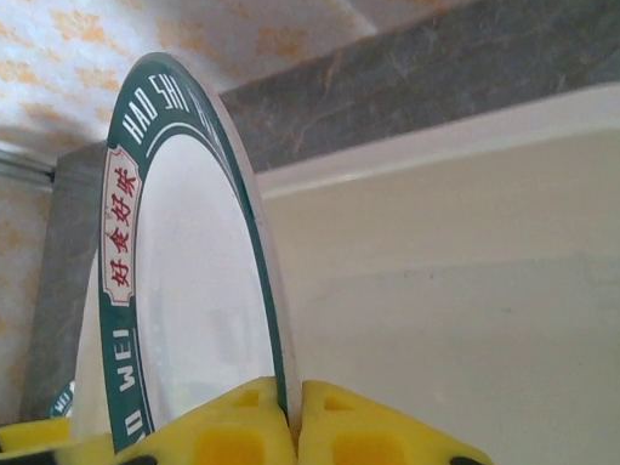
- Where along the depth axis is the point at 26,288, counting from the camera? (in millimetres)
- 787 millimetres
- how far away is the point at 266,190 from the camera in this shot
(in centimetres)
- 22.7 centimetres
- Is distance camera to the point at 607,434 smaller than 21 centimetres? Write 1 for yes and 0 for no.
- 0
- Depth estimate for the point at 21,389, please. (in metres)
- 0.756 metres
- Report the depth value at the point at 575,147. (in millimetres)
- 167 millimetres
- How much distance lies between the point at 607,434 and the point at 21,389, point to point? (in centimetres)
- 81.1 centimetres
